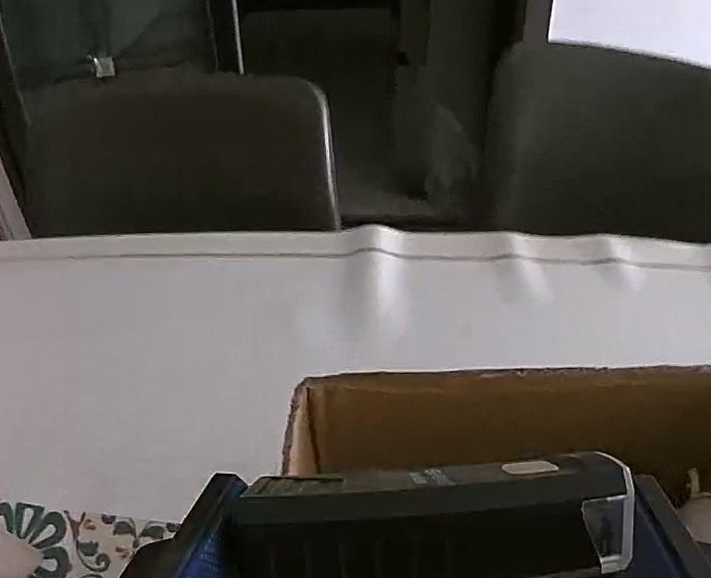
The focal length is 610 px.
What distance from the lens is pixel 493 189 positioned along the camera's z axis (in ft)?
2.40

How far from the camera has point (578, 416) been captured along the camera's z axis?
0.892ft

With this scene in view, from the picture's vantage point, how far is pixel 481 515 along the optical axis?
9.6cm

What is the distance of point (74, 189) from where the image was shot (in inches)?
24.93

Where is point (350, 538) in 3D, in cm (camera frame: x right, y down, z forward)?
(-0.2, 4.2, 9.7)

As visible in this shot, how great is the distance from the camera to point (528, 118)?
0.68 metres

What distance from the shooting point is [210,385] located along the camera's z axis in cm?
45.7

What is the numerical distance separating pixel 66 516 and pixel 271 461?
0.16m

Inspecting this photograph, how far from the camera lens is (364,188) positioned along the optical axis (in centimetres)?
184.5

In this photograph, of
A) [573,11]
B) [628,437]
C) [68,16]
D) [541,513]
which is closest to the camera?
[541,513]

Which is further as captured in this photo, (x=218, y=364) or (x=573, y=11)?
(x=573, y=11)

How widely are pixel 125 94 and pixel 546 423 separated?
1.776ft

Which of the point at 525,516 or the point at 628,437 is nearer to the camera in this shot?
the point at 525,516

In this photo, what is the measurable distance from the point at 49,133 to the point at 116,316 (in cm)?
26.1

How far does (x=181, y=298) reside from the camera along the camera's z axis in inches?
20.81

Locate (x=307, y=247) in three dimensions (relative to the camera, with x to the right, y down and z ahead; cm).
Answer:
(-4.5, -3.9, 57.0)

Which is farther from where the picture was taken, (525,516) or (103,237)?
(103,237)

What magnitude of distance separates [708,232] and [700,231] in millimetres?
12

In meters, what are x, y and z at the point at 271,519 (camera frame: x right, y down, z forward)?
(-0.015, 0.039, 0.099)

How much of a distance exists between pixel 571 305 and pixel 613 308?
0.125 ft

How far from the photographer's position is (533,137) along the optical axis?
68.8 centimetres

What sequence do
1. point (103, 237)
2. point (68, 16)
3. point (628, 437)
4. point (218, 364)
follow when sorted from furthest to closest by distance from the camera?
point (68, 16) > point (103, 237) > point (218, 364) > point (628, 437)

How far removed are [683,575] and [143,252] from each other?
0.57 m
